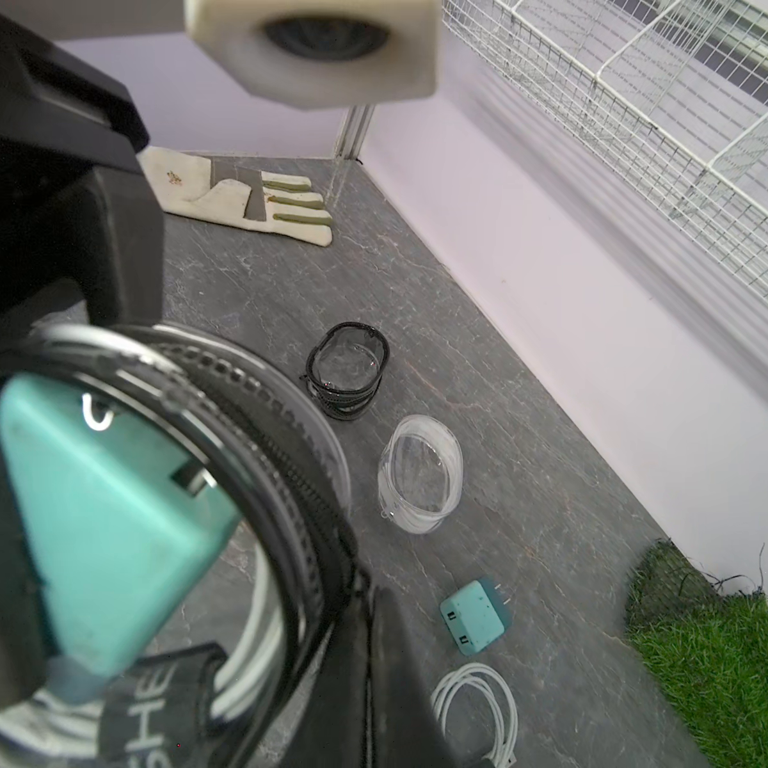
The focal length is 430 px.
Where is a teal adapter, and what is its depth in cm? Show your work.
Pixel: (477, 617)
Edges: (449, 630), (503, 602)
Size in pixels = sqrt((503 - 449)^2 + (630 - 602)^2) = 61 px
Physical size ≈ 5.2 cm
Distance = focal length * physical size / size in pixels = 430 * 5.2 / 61 = 36.7 cm
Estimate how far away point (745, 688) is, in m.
0.38
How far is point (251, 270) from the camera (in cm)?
52.5
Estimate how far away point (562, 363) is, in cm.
60.5
